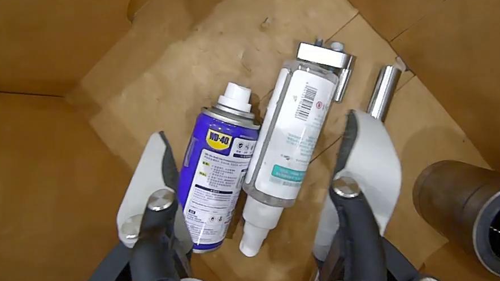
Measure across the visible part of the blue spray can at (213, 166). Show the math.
Physical size ≈ 4.0 cm
Edges: (184, 157), (242, 176)
Apparent size = √((242 - 184)² + (176 - 157)²) = 61 px
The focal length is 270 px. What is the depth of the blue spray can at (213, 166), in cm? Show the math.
Distance = focal length × physical size / apparent size = 270 × 4.0 / 61 = 17.7 cm
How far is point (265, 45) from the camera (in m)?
0.210
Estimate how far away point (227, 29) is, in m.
0.212
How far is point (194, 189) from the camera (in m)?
0.176
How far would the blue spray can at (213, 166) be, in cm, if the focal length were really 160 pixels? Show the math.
Distance = focal length × physical size / apparent size = 160 × 4.0 / 61 = 10.5 cm
